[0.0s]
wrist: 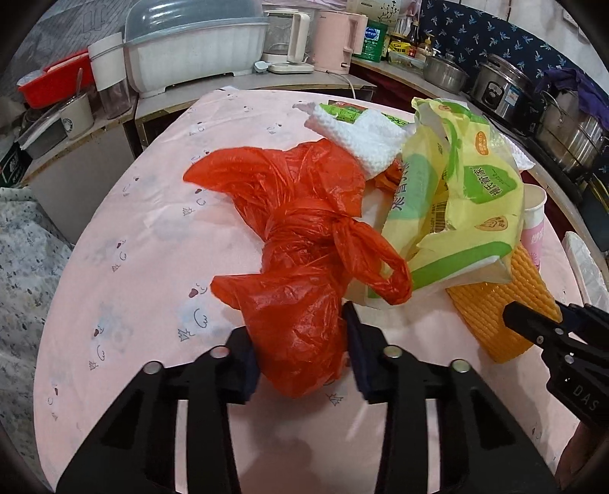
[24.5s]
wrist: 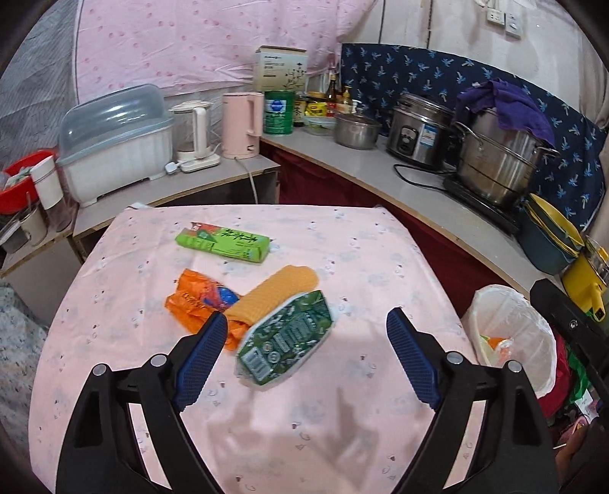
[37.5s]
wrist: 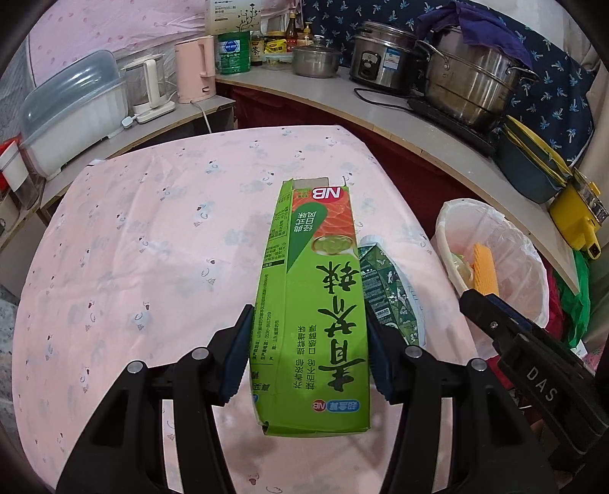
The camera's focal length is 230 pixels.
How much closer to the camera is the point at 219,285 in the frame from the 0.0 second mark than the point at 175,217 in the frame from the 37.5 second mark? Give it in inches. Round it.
7 inches
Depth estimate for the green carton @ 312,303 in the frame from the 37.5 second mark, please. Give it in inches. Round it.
4 inches
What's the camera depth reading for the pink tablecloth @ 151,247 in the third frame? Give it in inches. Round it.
10 inches
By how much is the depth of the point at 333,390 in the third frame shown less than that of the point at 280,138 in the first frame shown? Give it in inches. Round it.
7 inches
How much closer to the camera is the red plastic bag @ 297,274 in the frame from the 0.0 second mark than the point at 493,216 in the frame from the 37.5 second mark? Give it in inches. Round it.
9 inches
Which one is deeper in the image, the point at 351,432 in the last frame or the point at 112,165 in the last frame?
the point at 112,165 in the last frame
